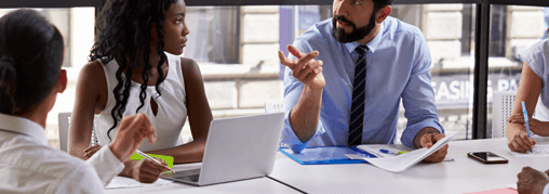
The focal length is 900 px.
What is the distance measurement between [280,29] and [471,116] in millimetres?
1309

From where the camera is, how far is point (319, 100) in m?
2.93

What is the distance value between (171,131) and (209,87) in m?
3.01

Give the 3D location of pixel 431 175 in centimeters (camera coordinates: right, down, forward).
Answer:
(47, 23, 266)

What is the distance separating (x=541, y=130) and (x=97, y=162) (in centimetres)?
196

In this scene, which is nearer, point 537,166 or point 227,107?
point 537,166

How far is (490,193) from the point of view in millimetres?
2415

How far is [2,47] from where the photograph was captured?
1.59 m

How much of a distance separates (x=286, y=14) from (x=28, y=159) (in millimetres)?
4101

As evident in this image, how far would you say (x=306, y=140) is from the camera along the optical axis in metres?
2.99

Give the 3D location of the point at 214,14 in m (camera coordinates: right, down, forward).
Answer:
(-0.37, -0.51, 5.59)

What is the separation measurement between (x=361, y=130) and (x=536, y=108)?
827 mm

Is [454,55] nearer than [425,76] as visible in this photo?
No

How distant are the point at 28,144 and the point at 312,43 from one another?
1801mm

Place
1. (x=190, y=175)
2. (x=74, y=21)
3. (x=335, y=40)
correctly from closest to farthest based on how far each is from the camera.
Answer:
(x=190, y=175) → (x=335, y=40) → (x=74, y=21)

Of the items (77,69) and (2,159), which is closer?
(2,159)

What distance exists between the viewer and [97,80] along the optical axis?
279 cm

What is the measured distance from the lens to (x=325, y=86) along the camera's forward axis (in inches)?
128

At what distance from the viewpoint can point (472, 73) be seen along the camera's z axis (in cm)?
542

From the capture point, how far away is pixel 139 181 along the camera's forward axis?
2.49 m

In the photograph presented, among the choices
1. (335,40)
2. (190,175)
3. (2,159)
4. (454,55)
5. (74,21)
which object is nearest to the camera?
(2,159)

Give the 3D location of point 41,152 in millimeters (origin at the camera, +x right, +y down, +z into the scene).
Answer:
(-400, 95, 1556)

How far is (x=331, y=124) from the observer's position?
3.27m
